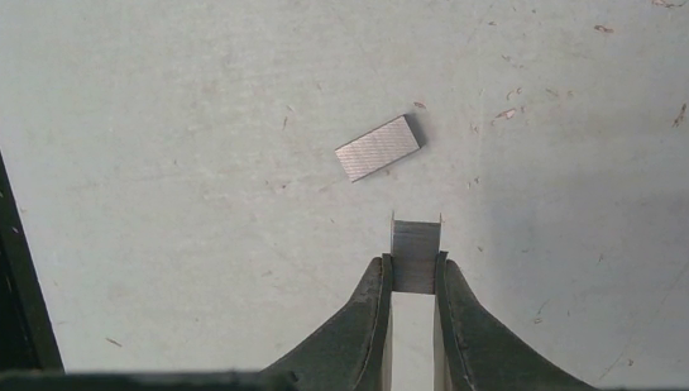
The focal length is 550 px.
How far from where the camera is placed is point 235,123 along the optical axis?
0.198 metres

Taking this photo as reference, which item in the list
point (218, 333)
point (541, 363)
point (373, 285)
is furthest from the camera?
point (218, 333)

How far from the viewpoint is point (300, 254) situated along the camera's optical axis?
20.4cm

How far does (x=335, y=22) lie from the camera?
0.182 m

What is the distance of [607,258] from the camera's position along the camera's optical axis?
177mm

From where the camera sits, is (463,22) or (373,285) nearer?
(373,285)

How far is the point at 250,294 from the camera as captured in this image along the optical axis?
21.2 cm

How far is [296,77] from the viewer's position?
7.44 inches

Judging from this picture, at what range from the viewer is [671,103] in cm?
16.2

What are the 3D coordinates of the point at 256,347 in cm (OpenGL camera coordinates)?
(-3.4, -5.9, -21.7)

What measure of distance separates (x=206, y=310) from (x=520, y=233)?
123 mm

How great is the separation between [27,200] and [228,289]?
84 mm

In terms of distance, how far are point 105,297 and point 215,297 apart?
0.046 metres

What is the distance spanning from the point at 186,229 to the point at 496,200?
114mm

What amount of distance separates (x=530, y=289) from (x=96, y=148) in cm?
16.5

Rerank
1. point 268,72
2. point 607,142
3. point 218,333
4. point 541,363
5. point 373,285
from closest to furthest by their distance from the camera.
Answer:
1. point 541,363
2. point 373,285
3. point 607,142
4. point 268,72
5. point 218,333

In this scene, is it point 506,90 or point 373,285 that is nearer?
point 373,285

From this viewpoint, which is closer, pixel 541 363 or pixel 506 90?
pixel 541 363

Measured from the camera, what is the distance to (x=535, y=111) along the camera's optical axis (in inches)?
6.79

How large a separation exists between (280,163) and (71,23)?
0.285ft

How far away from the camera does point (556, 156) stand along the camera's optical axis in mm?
174

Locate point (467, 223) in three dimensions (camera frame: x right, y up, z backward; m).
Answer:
(0.043, -0.010, -0.186)

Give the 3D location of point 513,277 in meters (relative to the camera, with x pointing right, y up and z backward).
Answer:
(0.060, -0.029, -0.186)
